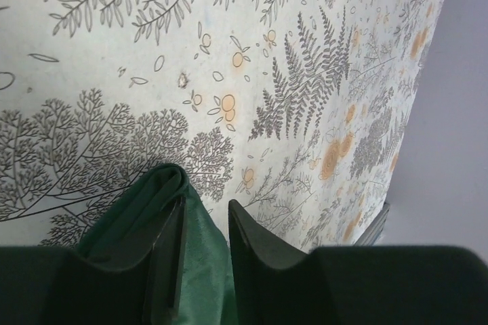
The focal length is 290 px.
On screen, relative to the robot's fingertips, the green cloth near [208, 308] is lower.
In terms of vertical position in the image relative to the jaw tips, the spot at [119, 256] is further down.
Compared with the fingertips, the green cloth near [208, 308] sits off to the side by 0.2 cm right.
